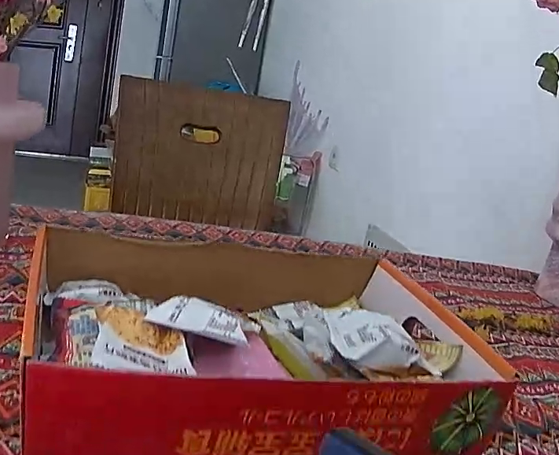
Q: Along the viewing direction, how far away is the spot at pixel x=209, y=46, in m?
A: The spot at pixel x=209, y=46 sits about 3.132 meters away.
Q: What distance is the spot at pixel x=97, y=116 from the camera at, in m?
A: Roughly 4.686 meters.
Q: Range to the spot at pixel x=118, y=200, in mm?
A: Estimated at 1298 millimeters.
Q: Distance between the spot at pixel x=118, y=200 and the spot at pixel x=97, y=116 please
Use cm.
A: Straight line: 367.5 centimeters.
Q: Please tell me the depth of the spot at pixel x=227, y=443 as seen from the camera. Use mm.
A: Somewhere near 313 millimeters.
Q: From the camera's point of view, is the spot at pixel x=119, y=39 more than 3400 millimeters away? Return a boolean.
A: true
